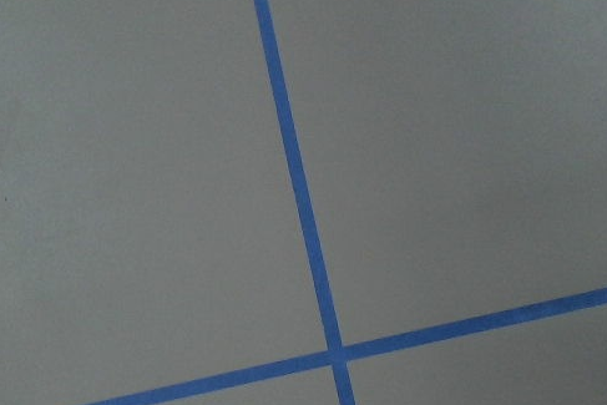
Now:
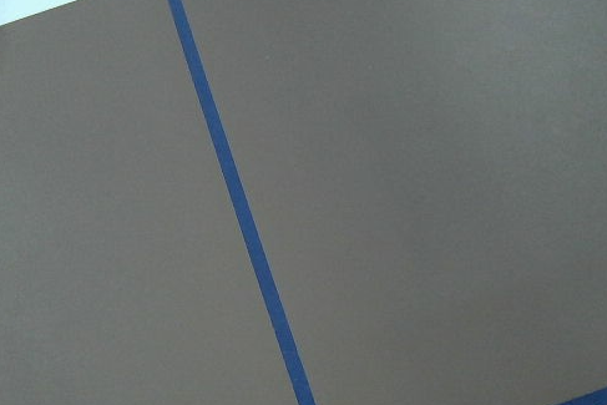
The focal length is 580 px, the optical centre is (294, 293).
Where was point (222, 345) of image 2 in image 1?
[247, 218]
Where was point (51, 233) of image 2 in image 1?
[95, 98]
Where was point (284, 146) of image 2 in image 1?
[324, 29]
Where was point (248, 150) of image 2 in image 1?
[288, 30]
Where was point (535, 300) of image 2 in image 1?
[546, 202]
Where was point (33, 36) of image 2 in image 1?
out of view
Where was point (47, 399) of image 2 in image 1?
[86, 251]
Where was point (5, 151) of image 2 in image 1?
[54, 12]
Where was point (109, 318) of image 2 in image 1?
[144, 183]
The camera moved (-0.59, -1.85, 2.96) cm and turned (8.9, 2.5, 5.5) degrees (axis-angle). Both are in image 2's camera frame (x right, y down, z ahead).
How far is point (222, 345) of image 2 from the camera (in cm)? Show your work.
In image 1: (247, 218)
Lens distortion: small
With the camera's turn undone = (247, 218) rotated by (-8.9, -2.5, -5.5) degrees = (219, 314)
Disparity in y = 314 - 345 = -31 px
Pixels from centre = 314 - 293 = 21 px
Depth = (focal length * move down - pixels from centre * move ahead) / disparity = (580 * (-1.85) - 21 * 2.96) / (-31) = (-1073 - 62.16) / (-31) = -1135.16 / (-31) = 36.6 cm
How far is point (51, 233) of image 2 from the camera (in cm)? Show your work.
In image 1: (95, 98)
Lens distortion: small
With the camera's turn undone = (95, 98) rotated by (-8.9, -2.5, -5.5) degrees = (61, 212)
Disparity in y = 212 - 233 = -21 px
Pixels from centre = 212 - 293 = -81 px
Depth = (focal length * move down - pixels from centre * move ahead) / disparity = (580 * (-1.85) - (-81) * 2.96) / (-21) = (-1073 - (-239.76)) / (-21) = -833.24 / (-21) = 39.7 cm
